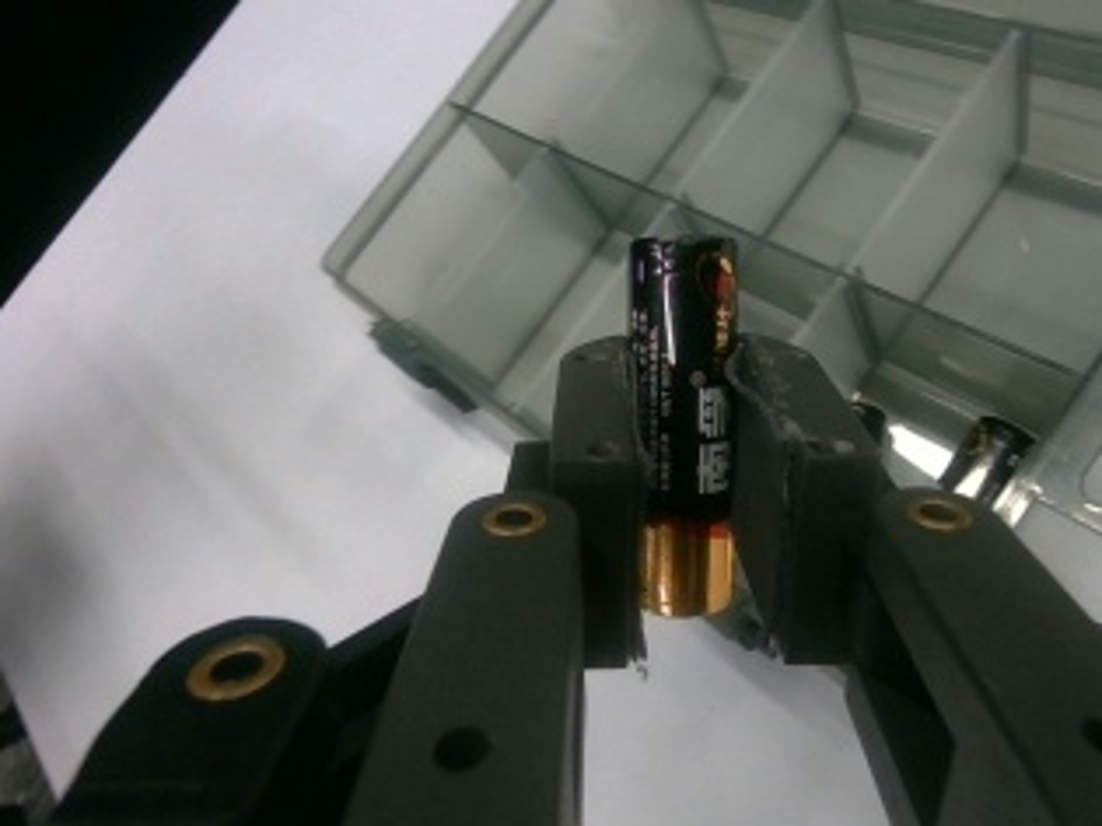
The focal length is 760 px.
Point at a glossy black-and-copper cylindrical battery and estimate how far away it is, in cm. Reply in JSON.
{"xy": [683, 309], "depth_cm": 8.3}
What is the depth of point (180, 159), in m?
0.385
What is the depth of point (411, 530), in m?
0.232
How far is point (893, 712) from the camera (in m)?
0.070
